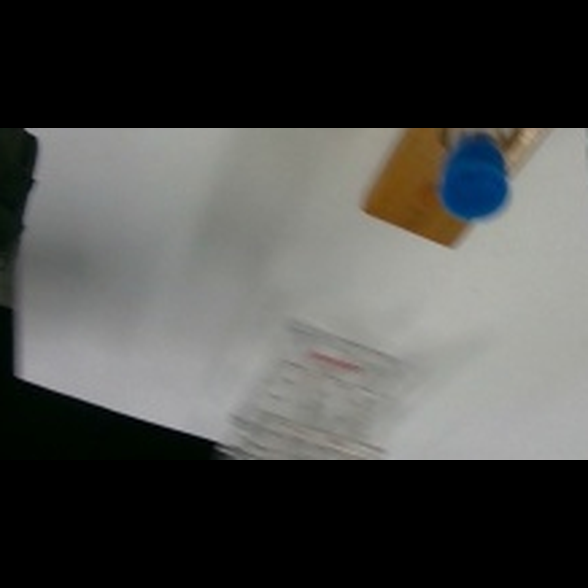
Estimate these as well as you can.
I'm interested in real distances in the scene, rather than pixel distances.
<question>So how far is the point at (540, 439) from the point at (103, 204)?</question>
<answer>35.8 cm</answer>
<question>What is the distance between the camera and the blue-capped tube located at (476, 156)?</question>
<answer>13.1 cm</answer>
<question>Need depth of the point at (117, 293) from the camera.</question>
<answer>40.7 cm</answer>
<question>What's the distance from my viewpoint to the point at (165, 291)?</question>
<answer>39.4 cm</answer>
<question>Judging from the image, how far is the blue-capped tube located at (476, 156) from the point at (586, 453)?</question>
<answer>40.6 cm</answer>
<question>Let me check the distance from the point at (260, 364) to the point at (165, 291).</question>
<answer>9.0 cm</answer>
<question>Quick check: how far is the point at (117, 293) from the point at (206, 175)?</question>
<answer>13.5 cm</answer>
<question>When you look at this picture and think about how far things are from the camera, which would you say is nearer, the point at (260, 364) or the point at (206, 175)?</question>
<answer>the point at (206, 175)</answer>
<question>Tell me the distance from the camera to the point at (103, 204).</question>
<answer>34.4 cm</answer>
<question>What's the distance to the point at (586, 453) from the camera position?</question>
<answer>45.0 cm</answer>
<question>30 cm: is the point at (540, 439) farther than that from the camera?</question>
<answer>yes</answer>
